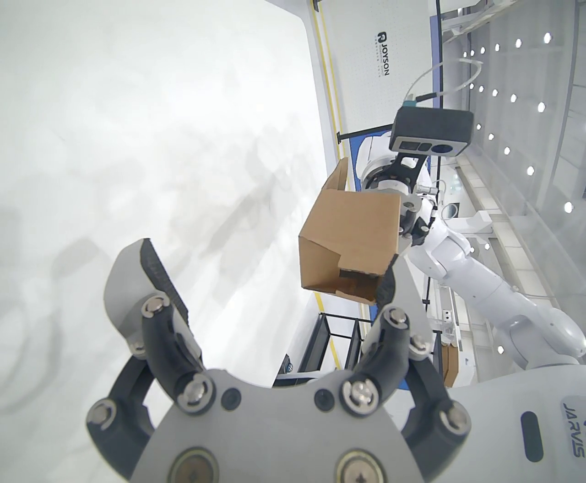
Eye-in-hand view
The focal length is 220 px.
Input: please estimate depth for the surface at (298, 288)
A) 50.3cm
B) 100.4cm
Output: A) 50.3cm
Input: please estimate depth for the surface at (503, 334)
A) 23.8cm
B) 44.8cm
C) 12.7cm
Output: B) 44.8cm
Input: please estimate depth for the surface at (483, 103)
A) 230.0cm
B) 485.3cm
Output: B) 485.3cm
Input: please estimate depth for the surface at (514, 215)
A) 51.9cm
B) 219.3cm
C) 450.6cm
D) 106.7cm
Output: C) 450.6cm
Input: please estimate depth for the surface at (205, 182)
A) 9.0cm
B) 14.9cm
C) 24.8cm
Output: C) 24.8cm
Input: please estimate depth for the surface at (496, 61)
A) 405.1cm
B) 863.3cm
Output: A) 405.1cm
